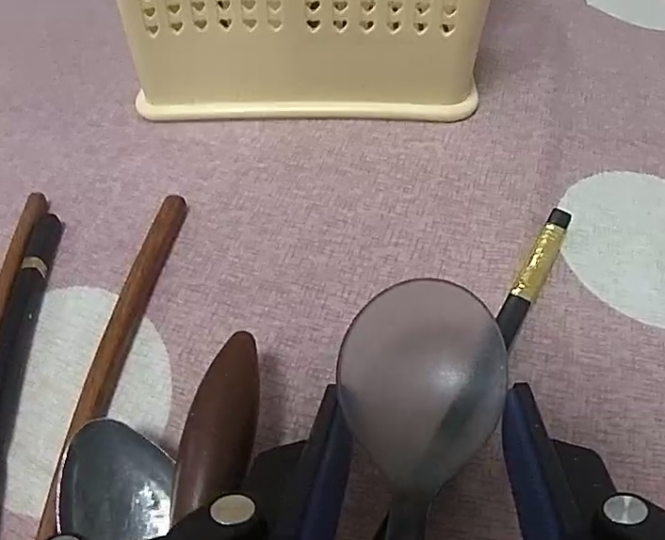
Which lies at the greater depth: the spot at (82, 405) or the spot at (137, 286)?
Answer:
the spot at (137, 286)
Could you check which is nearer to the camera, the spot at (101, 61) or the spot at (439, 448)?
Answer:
the spot at (439, 448)
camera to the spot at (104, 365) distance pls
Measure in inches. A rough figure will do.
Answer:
6 inches
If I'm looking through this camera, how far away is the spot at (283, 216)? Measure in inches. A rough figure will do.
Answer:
7 inches
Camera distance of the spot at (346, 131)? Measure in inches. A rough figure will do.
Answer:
8 inches
